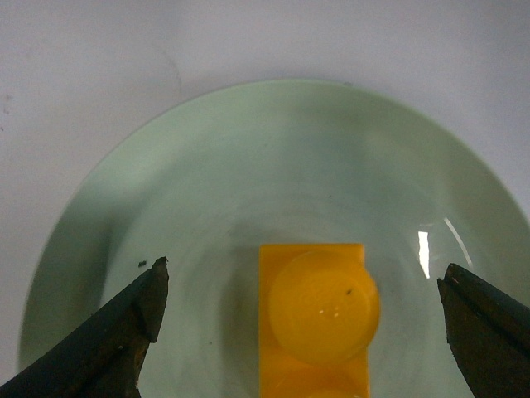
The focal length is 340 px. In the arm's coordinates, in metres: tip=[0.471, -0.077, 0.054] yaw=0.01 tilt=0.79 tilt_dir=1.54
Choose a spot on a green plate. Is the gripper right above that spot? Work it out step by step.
Green plate: pixel (249, 141)
Spot straight below the gripper: (301, 282)
Gap right in the image ~ -0.015 m
Gap up in the image ~ 0.056 m
Image right, in the arm's axes = (cos(yaw), sin(yaw)) = (cos(0.01), sin(0.01)) = (1.000, 0.010)
Image up, in the arm's axes = (-sin(yaw), cos(yaw)) = (-0.010, 1.000)
Move = gap right * image right + gap up * image up = -0.015 * (1.000, 0.010) + 0.056 * (-0.010, 1.000) = (-0.016, 0.056) m
Target = tip + move = (0.471, -0.077) + (-0.016, 0.056) = (0.455, -0.021) m
Distance to move = sqrt((-0.016)**2 + 0.056**2) = 0.058 m
Lined up (within 0.02 m)? 0.058 >= 0.02, so no
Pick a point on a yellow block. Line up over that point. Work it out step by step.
Yellow block: pixel (319, 315)
Spot straight below the gripper: (301, 282)
Gap right in the image ~ 0.001 m
Gap up in the image ~ -0.008 m
Image right, in the arm's axes = (cos(yaw), sin(yaw)) = (cos(0.01), sin(0.01)) = (1.000, 0.010)
Image up, in the arm's axes = (-sin(yaw), cos(yaw)) = (-0.010, 1.000)
Move = gap right * image right + gap up * image up = 0.001 * (1.000, 0.010) + (-0.008) * (-0.010, 1.000) = (0.001, -0.008) m
Target = tip + move = (0.471, -0.077) + (0.001, -0.008) = (0.472, -0.085) m
Distance to move = sqrt(0.001**2 + (-0.008)**2) = 0.008 m
Lined up already (within 0.02 m)? 0.008 < 0.02, so yes
